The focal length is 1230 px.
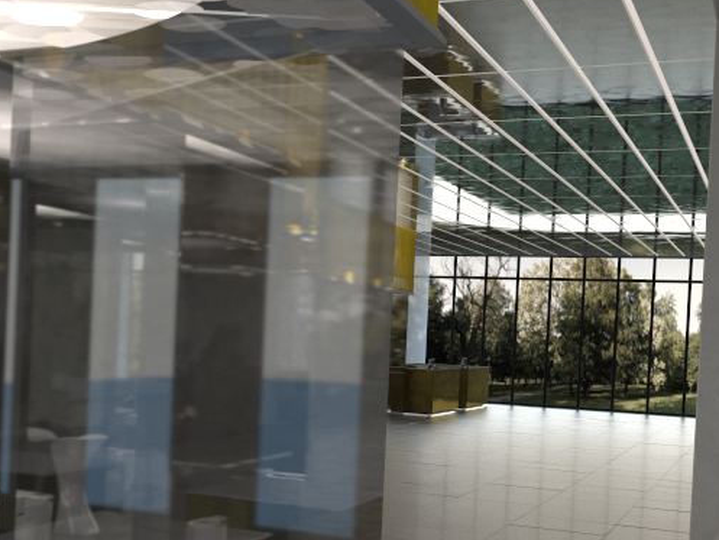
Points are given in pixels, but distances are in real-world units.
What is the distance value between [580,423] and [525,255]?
36.2 ft

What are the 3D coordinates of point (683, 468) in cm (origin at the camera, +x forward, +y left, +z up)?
(2820, -654, -422)

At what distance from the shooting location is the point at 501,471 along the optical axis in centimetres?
2491

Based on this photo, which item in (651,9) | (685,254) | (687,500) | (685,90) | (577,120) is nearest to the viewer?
(651,9)

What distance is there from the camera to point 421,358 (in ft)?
171

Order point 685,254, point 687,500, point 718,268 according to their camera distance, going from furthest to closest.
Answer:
point 685,254
point 687,500
point 718,268

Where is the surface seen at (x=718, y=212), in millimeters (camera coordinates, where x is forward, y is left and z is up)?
(11978, -3010, 472)

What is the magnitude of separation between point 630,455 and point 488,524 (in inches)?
549

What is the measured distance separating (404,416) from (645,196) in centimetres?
1269

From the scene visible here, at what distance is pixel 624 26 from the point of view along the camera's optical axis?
14.5m

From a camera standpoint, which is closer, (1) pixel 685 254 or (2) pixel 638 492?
(2) pixel 638 492

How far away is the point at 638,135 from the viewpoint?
21839 mm

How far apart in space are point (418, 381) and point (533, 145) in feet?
64.3

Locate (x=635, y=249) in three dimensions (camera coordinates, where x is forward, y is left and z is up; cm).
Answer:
(4703, -924, 60)

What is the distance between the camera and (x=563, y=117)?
66.5 ft

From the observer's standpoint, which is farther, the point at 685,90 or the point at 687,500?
the point at 687,500

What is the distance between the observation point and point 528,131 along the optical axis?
845 inches

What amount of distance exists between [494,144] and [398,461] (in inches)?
265

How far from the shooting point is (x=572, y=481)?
23952 millimetres

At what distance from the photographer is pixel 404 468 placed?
2419 cm

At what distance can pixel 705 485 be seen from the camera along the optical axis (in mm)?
11853

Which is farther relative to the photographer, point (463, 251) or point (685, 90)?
point (463, 251)

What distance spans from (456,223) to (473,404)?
11139 millimetres
